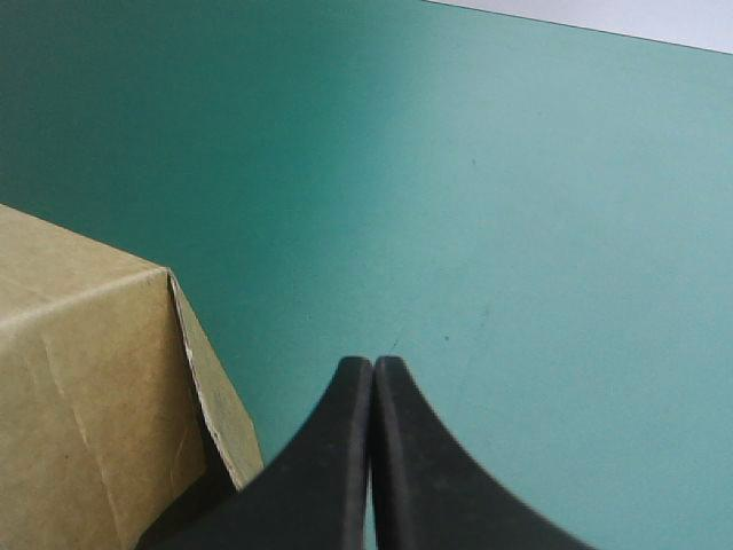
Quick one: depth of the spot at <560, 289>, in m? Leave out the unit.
0.430
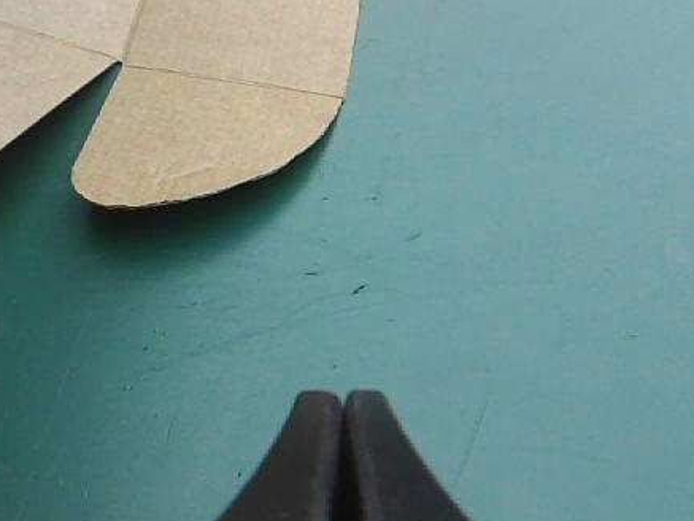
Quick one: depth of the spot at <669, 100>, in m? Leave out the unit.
0.348
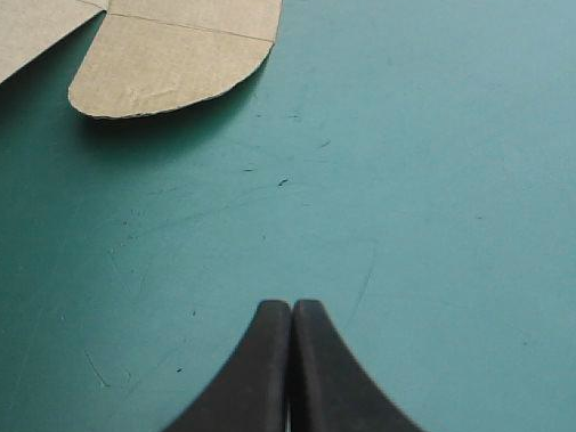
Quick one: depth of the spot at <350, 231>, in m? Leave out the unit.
0.277
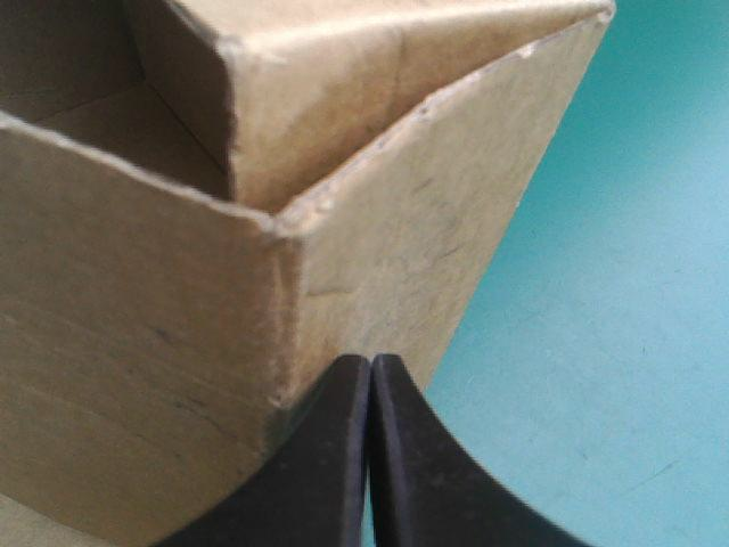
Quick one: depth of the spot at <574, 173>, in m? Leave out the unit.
0.341
